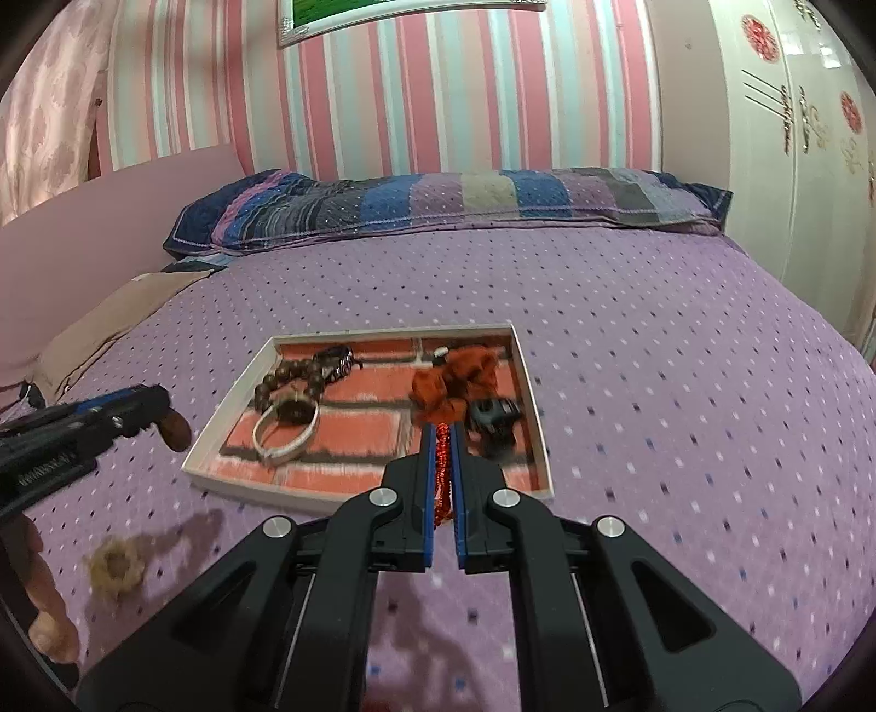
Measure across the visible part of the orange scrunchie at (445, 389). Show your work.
Actual size: about 8.6 cm
Opposite edges: (419, 407), (497, 360)
Size in pixels = sqrt((497 - 419)^2 + (407 - 360)^2) = 91 px
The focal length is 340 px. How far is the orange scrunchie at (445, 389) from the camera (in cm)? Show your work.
Distance from the camera = focal length * actual size / size in pixels = 340 * 8.6 / 91 = 32.1 cm
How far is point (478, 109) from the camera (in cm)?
128.1
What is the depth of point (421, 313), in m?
0.525
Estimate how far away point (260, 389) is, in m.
0.368
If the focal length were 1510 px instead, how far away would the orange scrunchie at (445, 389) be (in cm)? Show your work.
Distance from the camera = focal length * actual size / size in pixels = 1510 * 8.6 / 91 = 142.7 cm
